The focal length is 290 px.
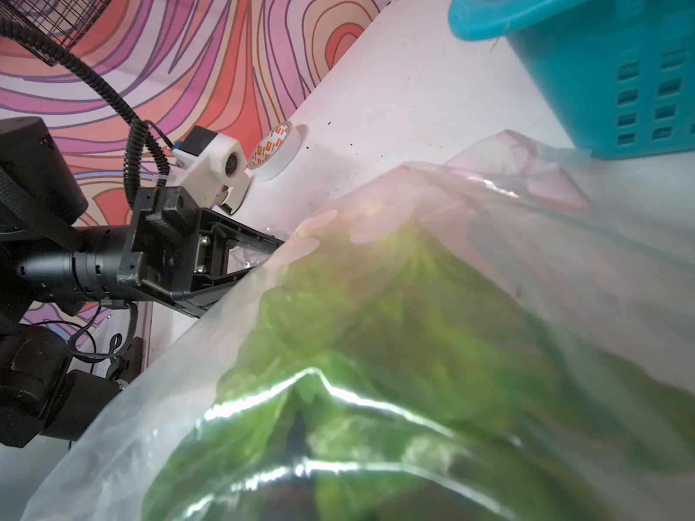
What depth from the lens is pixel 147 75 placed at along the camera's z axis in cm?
43.5

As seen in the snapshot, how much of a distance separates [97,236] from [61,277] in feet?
0.122

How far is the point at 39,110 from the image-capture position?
1.248ft

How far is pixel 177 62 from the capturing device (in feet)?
1.473

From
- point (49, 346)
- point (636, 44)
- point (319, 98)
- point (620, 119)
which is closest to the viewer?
point (636, 44)

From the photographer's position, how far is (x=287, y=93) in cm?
55.5

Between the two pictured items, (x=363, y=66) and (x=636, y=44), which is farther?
(x=363, y=66)

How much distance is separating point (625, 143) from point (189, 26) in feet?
1.849

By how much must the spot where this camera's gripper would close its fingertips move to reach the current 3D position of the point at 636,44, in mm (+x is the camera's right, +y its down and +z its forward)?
(112, -122, 22)

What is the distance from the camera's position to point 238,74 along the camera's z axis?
0.499 meters

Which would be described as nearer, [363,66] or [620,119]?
[620,119]

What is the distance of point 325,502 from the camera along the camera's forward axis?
0.087 m

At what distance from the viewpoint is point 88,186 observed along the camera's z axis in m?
0.446

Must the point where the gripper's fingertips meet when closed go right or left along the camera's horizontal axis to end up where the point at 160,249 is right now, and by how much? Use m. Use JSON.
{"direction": "left", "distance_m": 0.120}

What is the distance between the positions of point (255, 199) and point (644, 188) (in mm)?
385

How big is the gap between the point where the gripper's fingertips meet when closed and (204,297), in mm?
135

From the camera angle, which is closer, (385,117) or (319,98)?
(385,117)

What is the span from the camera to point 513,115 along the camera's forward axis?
22.1cm

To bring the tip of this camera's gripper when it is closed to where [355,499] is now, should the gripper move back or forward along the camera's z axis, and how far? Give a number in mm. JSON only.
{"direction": "back", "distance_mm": 33}

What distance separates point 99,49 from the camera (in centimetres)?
39.2

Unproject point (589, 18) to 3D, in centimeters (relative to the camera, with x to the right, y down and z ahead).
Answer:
(8.1, -7.7, 11.0)

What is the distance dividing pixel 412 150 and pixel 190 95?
427mm

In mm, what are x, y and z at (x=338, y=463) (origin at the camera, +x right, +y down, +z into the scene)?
(-3, 45, 70)

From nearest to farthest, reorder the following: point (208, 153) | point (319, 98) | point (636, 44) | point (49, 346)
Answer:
point (636, 44)
point (208, 153)
point (49, 346)
point (319, 98)

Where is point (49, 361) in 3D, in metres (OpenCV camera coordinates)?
(-0.293, 0.093, 0.253)

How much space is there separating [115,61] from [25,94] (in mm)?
130

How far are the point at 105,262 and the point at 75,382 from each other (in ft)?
0.633
